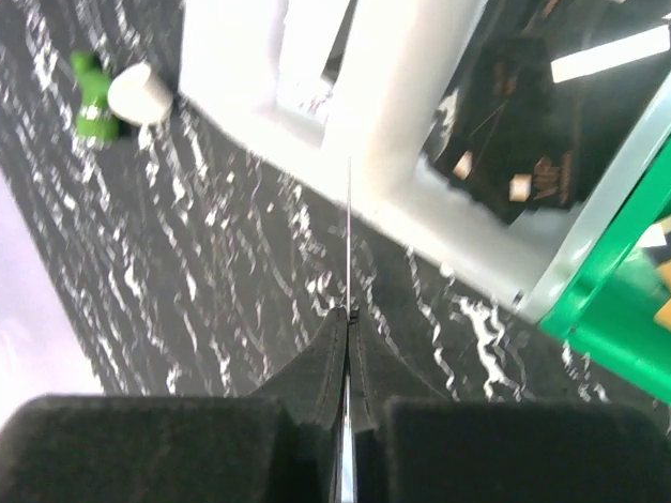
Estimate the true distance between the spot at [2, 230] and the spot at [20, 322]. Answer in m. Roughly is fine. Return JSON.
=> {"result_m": 0.14}
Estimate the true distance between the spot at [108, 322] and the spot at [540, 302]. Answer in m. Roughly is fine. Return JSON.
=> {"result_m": 0.63}
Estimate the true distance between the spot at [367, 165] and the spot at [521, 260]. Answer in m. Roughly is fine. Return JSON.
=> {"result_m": 0.10}
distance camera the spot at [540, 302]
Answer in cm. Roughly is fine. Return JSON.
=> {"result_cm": 20}
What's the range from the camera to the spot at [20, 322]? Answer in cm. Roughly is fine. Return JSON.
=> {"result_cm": 73}
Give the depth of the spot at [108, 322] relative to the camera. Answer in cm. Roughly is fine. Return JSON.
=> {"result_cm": 67}
